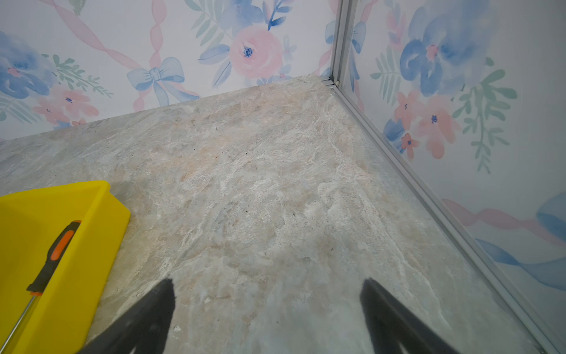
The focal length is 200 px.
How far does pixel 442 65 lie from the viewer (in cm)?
30.5

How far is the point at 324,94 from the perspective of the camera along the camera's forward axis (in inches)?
20.23

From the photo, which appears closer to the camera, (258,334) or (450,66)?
(258,334)

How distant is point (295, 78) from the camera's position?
583 mm

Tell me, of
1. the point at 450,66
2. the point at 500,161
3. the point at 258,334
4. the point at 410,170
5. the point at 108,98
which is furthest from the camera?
the point at 108,98

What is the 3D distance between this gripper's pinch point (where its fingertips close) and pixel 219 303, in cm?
19.7

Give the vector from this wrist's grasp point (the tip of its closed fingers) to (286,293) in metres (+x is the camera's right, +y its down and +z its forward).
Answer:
(0.022, 0.089, 0.156)

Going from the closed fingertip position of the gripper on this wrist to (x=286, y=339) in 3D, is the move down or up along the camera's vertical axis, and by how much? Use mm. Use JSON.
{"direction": "down", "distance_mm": 122}

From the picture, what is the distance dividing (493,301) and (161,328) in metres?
0.340

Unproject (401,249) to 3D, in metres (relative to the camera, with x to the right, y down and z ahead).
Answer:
(0.178, 0.093, 0.267)

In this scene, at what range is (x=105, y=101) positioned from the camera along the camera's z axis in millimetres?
545

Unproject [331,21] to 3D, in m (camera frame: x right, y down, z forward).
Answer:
(0.163, -0.381, 0.519)

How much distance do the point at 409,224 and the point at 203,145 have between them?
0.405m

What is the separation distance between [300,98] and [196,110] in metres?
0.278

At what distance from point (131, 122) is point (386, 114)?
0.642 m

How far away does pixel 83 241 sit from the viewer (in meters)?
0.250

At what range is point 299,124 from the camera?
0.450 metres

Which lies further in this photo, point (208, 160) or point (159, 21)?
point (159, 21)

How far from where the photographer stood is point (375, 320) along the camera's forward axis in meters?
0.083

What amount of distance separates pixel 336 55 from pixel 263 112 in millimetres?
273

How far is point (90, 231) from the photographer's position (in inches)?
10.33

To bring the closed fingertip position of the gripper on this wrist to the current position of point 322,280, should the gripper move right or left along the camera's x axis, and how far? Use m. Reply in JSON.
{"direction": "right", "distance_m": 0.069}

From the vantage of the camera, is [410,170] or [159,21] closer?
[410,170]

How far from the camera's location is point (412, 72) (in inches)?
14.15

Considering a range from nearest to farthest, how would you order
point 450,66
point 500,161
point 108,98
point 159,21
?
1. point 500,161
2. point 450,66
3. point 159,21
4. point 108,98

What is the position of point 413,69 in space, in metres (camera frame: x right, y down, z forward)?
(0.259, -0.180, 0.356)

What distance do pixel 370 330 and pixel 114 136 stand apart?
0.622 m
